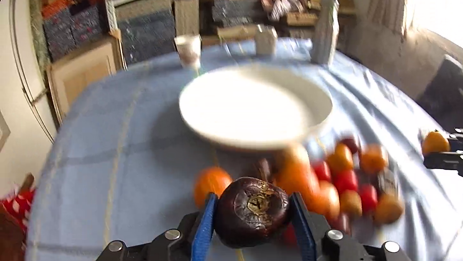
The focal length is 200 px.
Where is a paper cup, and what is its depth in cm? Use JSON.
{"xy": [187, 43], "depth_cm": 44.4}
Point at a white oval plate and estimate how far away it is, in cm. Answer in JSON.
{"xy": [248, 107], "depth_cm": 34.1}
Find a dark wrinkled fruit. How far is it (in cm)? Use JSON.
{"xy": [251, 214], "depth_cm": 10.1}
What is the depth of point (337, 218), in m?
0.170
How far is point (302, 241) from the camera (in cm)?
8.2
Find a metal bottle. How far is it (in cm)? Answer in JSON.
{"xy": [328, 26], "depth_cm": 44.6}
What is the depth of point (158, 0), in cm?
90.5
